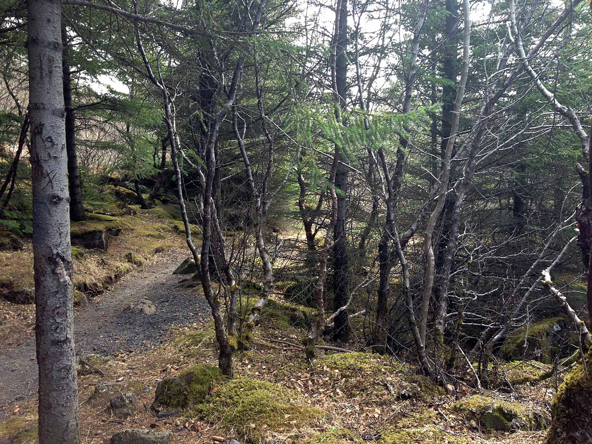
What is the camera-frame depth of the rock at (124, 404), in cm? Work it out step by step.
Opposite edges: (109, 405), (135, 405)
Physical size across the view ≈ 27.9 cm
Size in the image = 135 - 109 = 26 px
Focal length ≈ 350 px
Distance = focal length * physical size / size in the image = 350 * 27.9 / 26 = 375.6 cm
